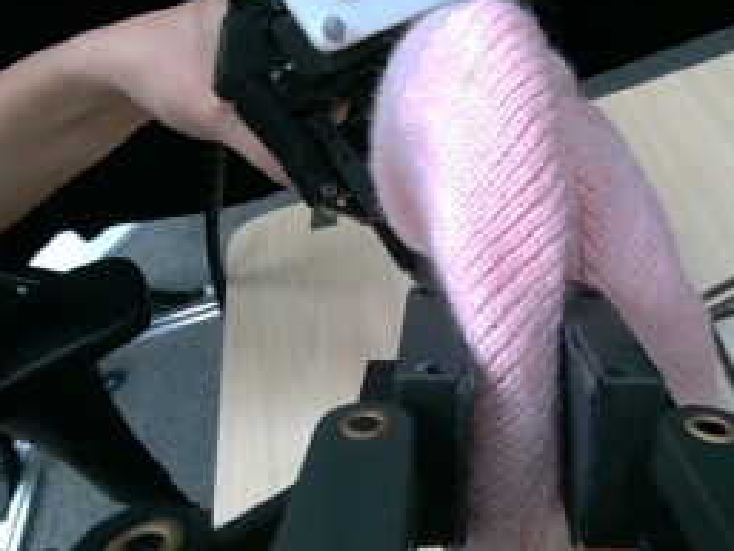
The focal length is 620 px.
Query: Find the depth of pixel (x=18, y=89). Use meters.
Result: 0.315 m
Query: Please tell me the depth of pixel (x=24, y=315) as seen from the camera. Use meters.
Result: 0.471 m
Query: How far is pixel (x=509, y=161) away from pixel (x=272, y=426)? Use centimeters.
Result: 33.4 cm
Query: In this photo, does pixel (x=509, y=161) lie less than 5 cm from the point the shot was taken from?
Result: no
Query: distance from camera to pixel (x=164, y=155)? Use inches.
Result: 49.2 in
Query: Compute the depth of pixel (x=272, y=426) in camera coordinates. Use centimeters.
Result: 39.1 cm
